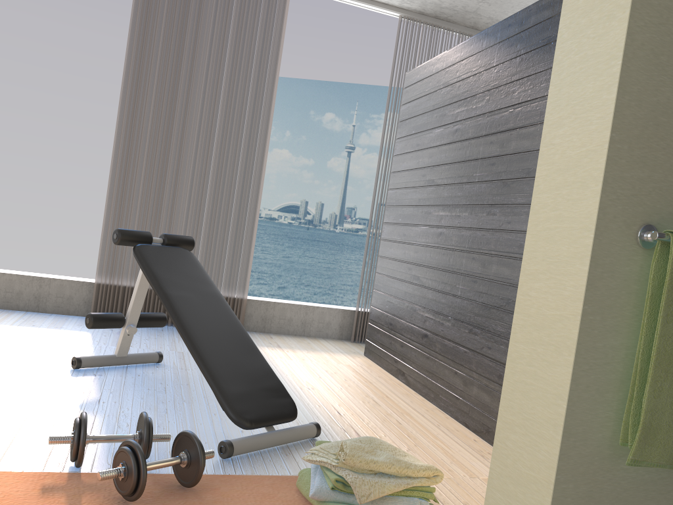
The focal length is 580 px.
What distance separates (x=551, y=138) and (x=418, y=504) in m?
1.16

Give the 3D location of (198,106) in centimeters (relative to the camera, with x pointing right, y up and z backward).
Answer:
(-104, 110, -440)

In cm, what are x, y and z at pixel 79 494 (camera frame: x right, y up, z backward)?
(-76, -71, -173)

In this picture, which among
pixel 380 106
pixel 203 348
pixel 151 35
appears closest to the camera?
pixel 203 348

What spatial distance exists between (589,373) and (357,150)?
33.6 meters

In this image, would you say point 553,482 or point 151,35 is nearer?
point 553,482

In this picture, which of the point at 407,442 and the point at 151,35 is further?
the point at 151,35

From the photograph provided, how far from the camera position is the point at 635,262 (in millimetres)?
1076

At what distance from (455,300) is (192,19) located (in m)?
2.85

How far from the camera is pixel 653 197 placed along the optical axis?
108cm

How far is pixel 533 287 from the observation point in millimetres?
1188

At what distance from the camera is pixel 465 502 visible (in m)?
2.07

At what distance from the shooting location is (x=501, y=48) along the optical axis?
3101mm

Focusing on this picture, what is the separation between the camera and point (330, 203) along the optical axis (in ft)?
113

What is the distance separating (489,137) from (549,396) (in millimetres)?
2230

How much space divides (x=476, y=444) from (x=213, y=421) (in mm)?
1210

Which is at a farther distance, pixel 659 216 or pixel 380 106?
pixel 380 106

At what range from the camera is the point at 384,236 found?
14.2 feet

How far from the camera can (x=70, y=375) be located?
286 cm

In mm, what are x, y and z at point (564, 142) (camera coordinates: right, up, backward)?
(452, 218, -1154)

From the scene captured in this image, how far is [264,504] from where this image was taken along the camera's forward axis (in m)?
1.83

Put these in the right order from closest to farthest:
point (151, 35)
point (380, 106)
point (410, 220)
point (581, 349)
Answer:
point (581, 349) < point (410, 220) < point (151, 35) < point (380, 106)

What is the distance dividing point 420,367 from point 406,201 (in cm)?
117
